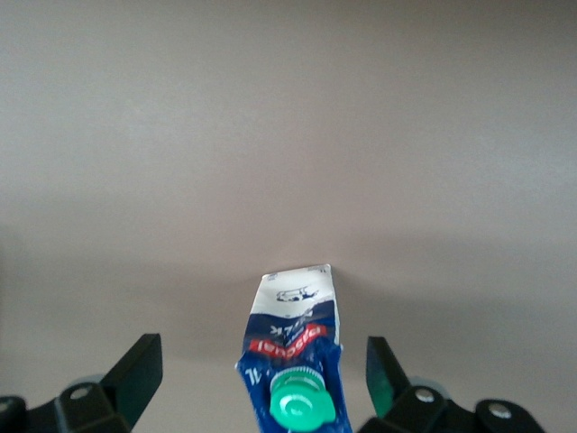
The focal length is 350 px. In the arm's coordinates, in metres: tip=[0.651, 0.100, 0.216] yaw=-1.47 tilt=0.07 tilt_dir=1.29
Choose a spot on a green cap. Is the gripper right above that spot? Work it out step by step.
Green cap: pixel (301, 403)
Where the gripper would land: (292, 255)
Error right in the image: about 0.015 m
Error up in the image: about -0.042 m
Image right, in the arm's axes = (cos(yaw), sin(yaw)) = (cos(-1.47), sin(-1.47)) = (0.101, -0.995)
Image up, in the arm's axes = (-sin(yaw), cos(yaw)) = (0.995, 0.101)
Move = error right * image right + error up * image up = 0.015 * (0.101, -0.995) + (-0.042) * (0.995, 0.101) = (-0.040, -0.019) m
New position = tip + move = (0.651, 0.100) + (-0.040, -0.019) = (0.611, 0.081) m
Distance to move = sqrt((-0.040)^2 + (-0.019)^2) = 0.044 m
Lined up (within 0.02 m)? 0.044 >= 0.02, so no
